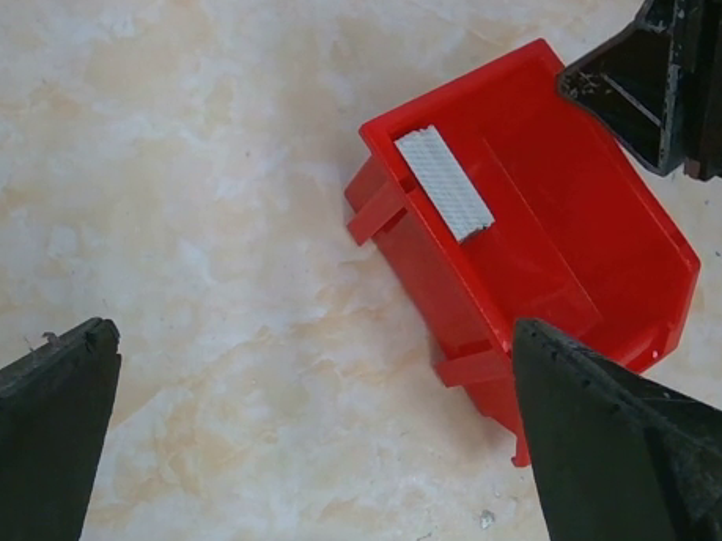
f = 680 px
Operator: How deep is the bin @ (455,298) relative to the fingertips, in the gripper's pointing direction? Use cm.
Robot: 10.7cm from the fingertips.
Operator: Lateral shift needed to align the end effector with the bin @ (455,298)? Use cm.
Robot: Best guess: 6.6cm right.
